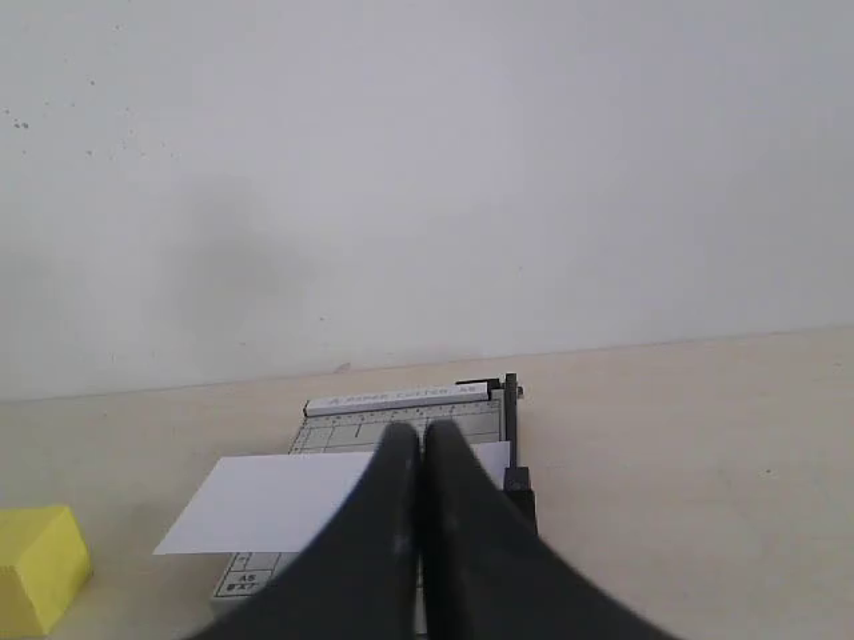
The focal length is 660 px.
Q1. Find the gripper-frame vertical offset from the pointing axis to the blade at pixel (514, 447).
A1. The gripper should go 20.2cm down.

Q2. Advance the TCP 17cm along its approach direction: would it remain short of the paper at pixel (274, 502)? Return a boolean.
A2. true

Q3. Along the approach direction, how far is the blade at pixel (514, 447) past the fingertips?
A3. 30.8cm or so.

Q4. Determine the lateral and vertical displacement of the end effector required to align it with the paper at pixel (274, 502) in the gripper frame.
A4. That's 10.5cm to the left and 23.6cm down.

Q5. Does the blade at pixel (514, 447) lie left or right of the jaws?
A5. Right, as far as I can tell.

